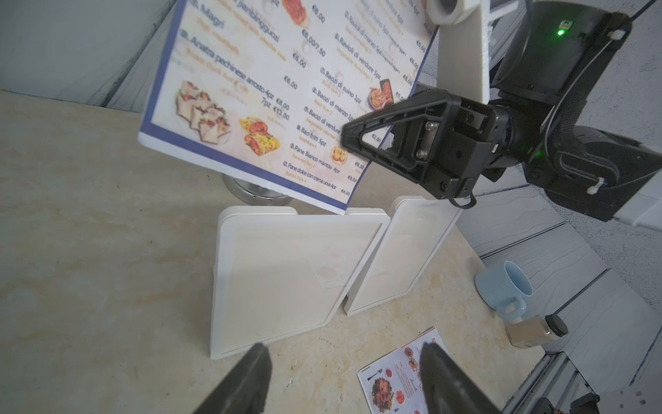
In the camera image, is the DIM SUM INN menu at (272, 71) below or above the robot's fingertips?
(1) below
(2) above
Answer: (2)
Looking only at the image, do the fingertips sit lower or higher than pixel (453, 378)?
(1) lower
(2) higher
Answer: (2)
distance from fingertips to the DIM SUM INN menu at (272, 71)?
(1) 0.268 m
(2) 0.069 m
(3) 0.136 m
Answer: (3)
